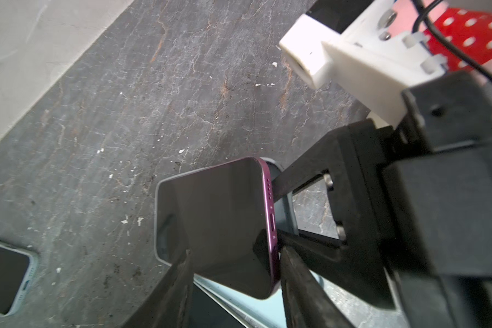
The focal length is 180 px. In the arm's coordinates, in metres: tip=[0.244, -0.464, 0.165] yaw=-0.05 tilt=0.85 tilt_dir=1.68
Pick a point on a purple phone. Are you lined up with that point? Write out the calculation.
Purple phone: pixel (215, 222)
Spot straight below the gripper: (239, 258)
Gap right in the picture ≈ -0.017 m
Gap up in the picture ≈ 0.020 m
Picture right, in the arm's axes = (cos(yaw), sin(yaw)) = (cos(-0.05), sin(-0.05)) = (0.999, -0.050)
Picture up, in the arm's axes = (-sin(yaw), cos(yaw)) = (0.050, 0.999)
Move = gap right · picture right + gap up · picture up = -0.017 · (0.999, -0.050) + 0.020 · (0.050, 0.999) = (-0.016, 0.021) m
Goal = tip + move = (0.244, -0.464) + (-0.016, 0.021) = (0.228, -0.443) m
Distance to move = √((-0.016)² + 0.021²) = 0.026 m
Lined up (within 0.02 m)? 0.026 ≥ 0.02, so no
